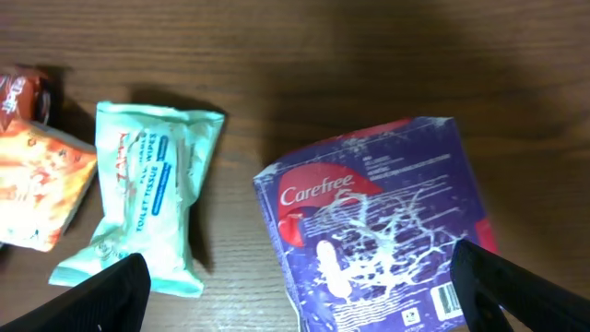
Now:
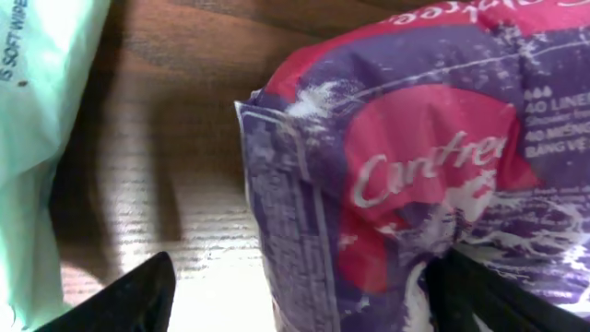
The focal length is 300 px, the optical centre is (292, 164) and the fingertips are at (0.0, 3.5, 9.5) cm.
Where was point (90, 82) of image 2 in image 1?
[207, 172]
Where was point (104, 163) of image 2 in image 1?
[208, 207]
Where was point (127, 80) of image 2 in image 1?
[219, 170]
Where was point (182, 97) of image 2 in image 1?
[242, 176]
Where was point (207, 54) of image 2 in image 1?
[255, 156]
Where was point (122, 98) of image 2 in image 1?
[216, 178]
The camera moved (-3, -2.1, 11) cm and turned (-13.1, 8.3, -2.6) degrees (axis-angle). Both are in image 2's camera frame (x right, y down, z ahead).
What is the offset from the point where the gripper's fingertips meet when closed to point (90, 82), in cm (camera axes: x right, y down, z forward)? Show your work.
Match in image 1: (207, 172)
Lens distortion: small
With the camera's turn undone = (207, 172) rotated by (13.1, -8.3, 2.6) degrees = (156, 96)
Parallax in x = 156 - 90 = 66 px
Pixels from centre = 156 - 292 = -136 px
Depth = (focal length * move right - pixels from centre * move ahead) / parallax = (300 * (-3) - (-136) * 11) / 66 = (-900 - (-1496)) / 66 = 596 / 66 = 9.0 cm
Right of the camera = (x - centre x) * depth / focal length = (90 - 292) * 9.0 / 300 = -6.1 cm
Down from the camera = (y - centre y) * depth / focal length = (82 - 164) * 9.0 / 300 = -2.5 cm
Offset = (right, down, depth) - fingertips = (-6.1, -2.5, 9.0) - (0.0, 3.5, 9.5) = (-6.1, -6.0, -0.5) cm
Between the fingers? no
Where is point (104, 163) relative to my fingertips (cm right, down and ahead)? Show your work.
Match in image 1: (208, 207)
Lens distortion: small
With the camera's turn undone = (208, 207) rotated by (13.1, -8.3, 2.6) degrees = (159, 133)
Parallax in x = 159 - 104 = 55 px
Pixels from centre = 159 - 292 = -133 px
Depth = (focal length * move right - pixels from centre * move ahead) / parallax = (300 * (-3) - (-133) * 11) / 55 = (-900 - (-1463)) / 55 = 563 / 55 = 10.2 cm
Right of the camera = (x - centre x) * depth / focal length = (104 - 292) * 10.2 / 300 = -6.4 cm
Down from the camera = (y - centre y) * depth / focal length = (163 - 164) * 10.2 / 300 = 0.0 cm
Offset = (right, down, depth) - fingertips = (-6.4, 0.0, 10.2) - (0.0, 3.5, 9.5) = (-6.4, -3.5, 0.7) cm
Between the fingers? no
